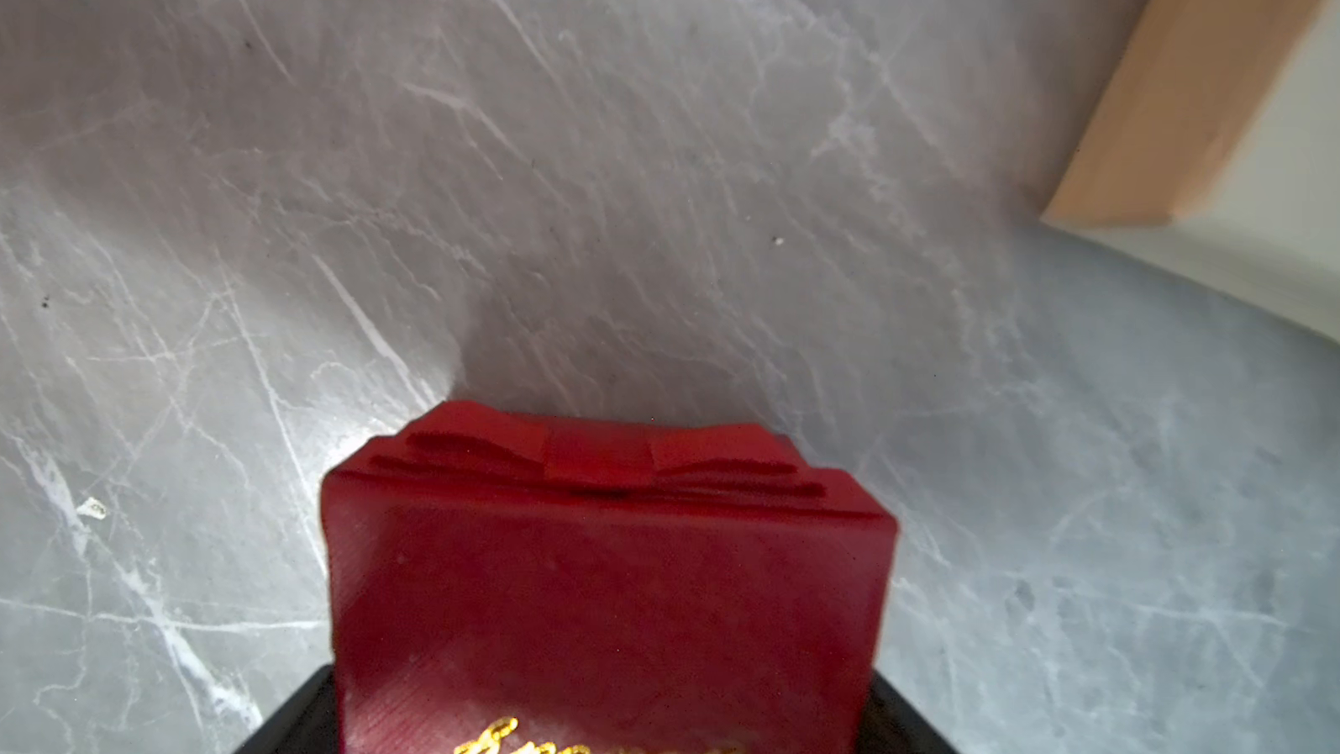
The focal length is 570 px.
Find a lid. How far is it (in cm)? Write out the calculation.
Pixel: (606, 575)
Opposite edges: (333, 643), (877, 643)
Size in pixels = 877 − 333 = 544 px
True size ≈ 8.0 cm
Distance = focal length × true size ÷ size in pixels = 570 × 8.0 ÷ 544 = 8.4 cm
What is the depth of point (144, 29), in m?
0.123
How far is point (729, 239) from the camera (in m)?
0.122
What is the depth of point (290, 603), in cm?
14.9
